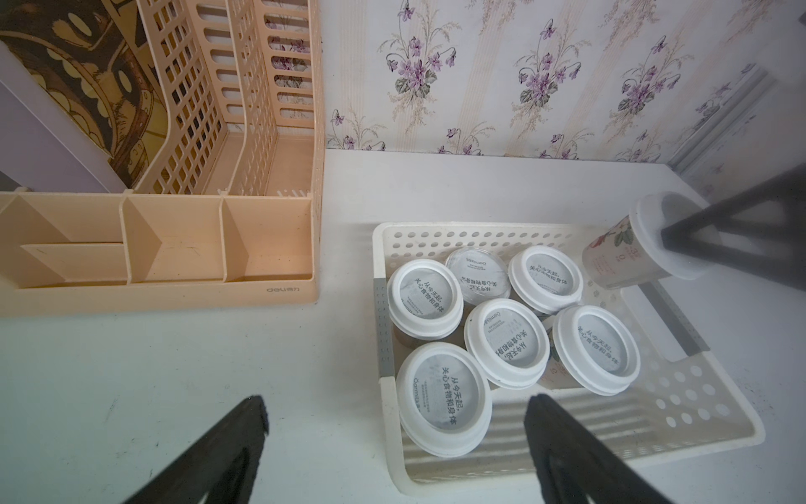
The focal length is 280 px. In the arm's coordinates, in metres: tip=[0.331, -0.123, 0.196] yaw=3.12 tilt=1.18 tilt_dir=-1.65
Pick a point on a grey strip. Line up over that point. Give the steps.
Grey strip: at (382, 307)
Going straight down, the gripper lands at: (366, 467)
Error right in the picture: about 0.002 m
Error up in the picture: about 0.093 m
Picture right, in the arm's axes = (cos(yaw), sin(yaw)) = (cos(3.12), sin(3.12)) = (-1.000, 0.022)
Picture up, in the arm's axes = (-sin(yaw), cos(yaw)) = (-0.022, -1.000)
Move = error right * picture right + error up * picture up = 0.002 * (-1.000, 0.022) + 0.093 * (-0.022, -1.000) = (-0.004, -0.093) m
Target = tip + move = (0.331, -0.123) + (-0.004, -0.093) = (0.327, -0.216) m
Length of the move = sqrt((-0.004)^2 + (-0.093)^2) = 0.093 m
Lined up before moving (within 0.02 m)? 0.093 >= 0.02, so no
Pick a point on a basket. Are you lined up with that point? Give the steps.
Basket: at (684, 413)
Going straight down, the gripper lands at: (366, 467)
Error right in the picture: about 0.289 m
Error up in the picture: about 0.036 m
Picture right, in the arm's axes = (cos(yaw), sin(yaw)) = (cos(3.12), sin(3.12)) = (-1.000, 0.022)
Picture up, in the arm's axes = (-sin(yaw), cos(yaw)) = (-0.022, -1.000)
Move = error right * picture right + error up * picture up = 0.289 * (-1.000, 0.022) + 0.036 * (-0.022, -1.000) = (-0.290, -0.030) m
Target = tip + move = (0.331, -0.123) + (-0.290, -0.030) = (0.041, -0.153) m
Length of the move = sqrt((-0.290)^2 + (-0.030)^2) = 0.292 m
Lined up (within 0.02 m)? 0.292 >= 0.02, so no
